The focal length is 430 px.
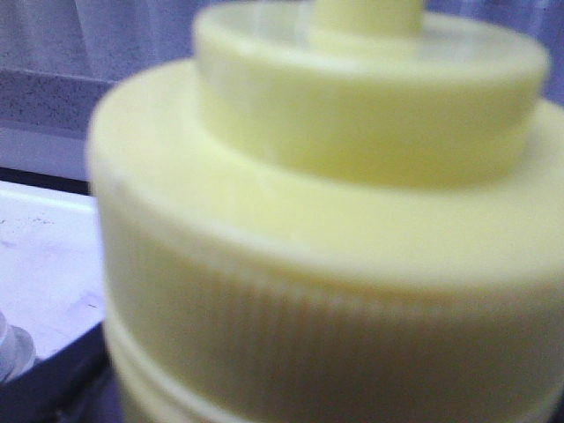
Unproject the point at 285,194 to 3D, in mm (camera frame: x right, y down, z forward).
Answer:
(2, -2, 115)

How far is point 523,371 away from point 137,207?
8.8 cm

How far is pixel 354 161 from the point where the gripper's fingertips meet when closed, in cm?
5.0

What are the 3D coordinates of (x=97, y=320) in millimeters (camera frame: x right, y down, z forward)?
(-98, 64, 235)

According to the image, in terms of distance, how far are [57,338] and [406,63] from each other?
8.23 inches

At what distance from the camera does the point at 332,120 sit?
0.430 feet

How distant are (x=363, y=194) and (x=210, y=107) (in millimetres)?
71

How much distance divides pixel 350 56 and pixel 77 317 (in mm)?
196

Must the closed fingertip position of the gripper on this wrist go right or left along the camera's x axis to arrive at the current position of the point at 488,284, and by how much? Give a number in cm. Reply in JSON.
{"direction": "right", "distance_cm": 3.8}

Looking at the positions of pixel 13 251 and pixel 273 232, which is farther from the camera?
pixel 13 251

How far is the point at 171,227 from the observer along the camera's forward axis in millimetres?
93

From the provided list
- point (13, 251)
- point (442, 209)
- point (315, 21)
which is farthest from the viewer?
point (13, 251)

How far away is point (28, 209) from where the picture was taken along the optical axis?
32.1 cm

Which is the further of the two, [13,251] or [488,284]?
[13,251]

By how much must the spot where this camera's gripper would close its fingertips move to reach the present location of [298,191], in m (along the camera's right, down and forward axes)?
(0.002, -0.035, 0.003)

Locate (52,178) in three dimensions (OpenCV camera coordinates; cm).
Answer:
(-18.2, -1.8, 35.1)

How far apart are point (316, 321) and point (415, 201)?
0.197 feet

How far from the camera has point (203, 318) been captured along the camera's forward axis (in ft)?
0.23

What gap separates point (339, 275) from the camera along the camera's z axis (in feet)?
0.25

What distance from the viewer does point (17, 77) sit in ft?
0.98

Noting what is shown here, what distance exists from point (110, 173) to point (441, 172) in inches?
3.86

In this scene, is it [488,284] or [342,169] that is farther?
[342,169]

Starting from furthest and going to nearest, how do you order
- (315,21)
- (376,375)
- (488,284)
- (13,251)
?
1. (13,251)
2. (315,21)
3. (488,284)
4. (376,375)

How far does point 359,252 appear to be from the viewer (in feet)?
0.29

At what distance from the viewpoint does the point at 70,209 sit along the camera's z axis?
32.4cm

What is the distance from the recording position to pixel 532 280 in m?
0.09

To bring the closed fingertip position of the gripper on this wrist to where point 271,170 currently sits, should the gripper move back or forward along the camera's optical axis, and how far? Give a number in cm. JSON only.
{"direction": "forward", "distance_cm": 2.0}
